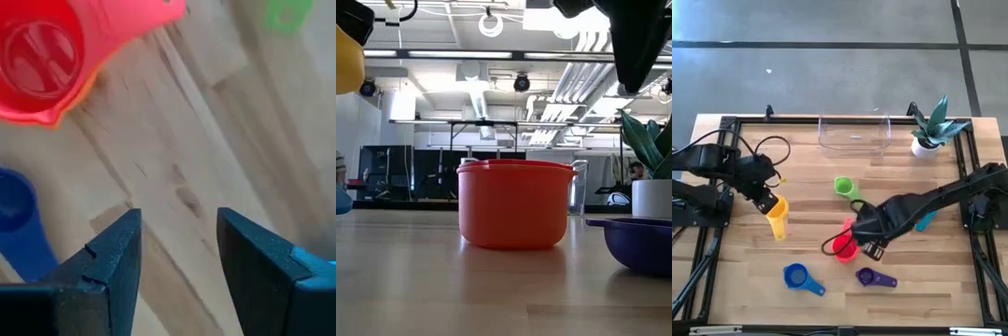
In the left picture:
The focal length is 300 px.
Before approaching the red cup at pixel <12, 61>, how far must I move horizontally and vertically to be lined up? The sideways and vertical offset from the gripper's axis to the red cup at pixel <12, 61> is 111mm to the left and 52mm up.
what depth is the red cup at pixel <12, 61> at The z-distance from the camera to the red cup at pixel <12, 61> is 211mm.
